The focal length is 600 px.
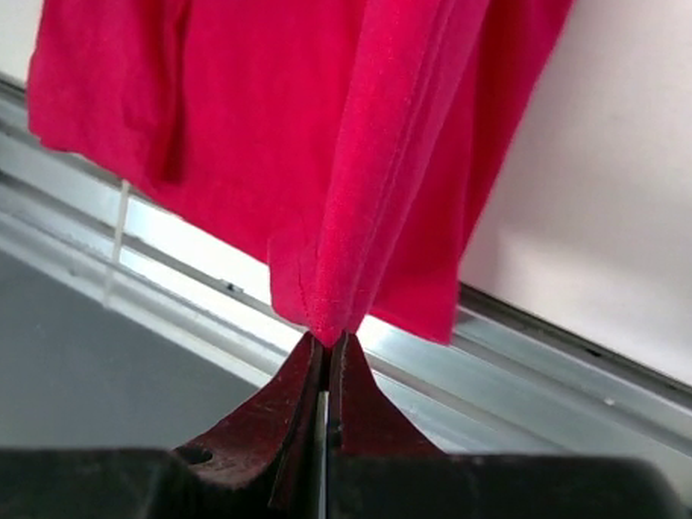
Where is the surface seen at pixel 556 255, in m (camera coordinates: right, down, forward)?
(0.082, -0.001, 0.232)

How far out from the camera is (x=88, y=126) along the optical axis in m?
0.28

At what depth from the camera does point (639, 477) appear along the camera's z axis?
32 millimetres

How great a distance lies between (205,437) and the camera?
0.277 feet

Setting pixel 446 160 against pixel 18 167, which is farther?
pixel 18 167

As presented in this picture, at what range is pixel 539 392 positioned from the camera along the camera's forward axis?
9.86 inches

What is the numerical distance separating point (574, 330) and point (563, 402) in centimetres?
3.3

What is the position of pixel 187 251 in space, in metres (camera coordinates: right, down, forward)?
(-0.080, -0.004, 0.303)

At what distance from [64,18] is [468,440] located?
0.876 ft

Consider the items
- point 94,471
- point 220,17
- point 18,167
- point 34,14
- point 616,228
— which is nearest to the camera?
point 94,471

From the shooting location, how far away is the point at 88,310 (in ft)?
1.12

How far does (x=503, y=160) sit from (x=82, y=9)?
0.649ft

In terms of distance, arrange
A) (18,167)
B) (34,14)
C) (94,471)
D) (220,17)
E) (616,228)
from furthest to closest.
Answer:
1. (18,167)
2. (34,14)
3. (220,17)
4. (616,228)
5. (94,471)

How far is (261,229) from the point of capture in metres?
0.28

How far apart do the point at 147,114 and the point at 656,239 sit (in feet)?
0.71

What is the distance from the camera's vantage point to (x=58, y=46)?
27.7 centimetres

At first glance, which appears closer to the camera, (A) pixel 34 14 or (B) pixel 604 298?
(B) pixel 604 298

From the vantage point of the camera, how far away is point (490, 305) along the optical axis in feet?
0.82

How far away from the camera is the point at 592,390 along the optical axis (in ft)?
0.79

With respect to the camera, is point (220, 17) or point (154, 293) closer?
point (220, 17)

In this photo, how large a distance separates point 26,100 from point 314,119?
0.17m

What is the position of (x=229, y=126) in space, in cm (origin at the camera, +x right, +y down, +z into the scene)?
(-5.2, -6.0, 27.0)
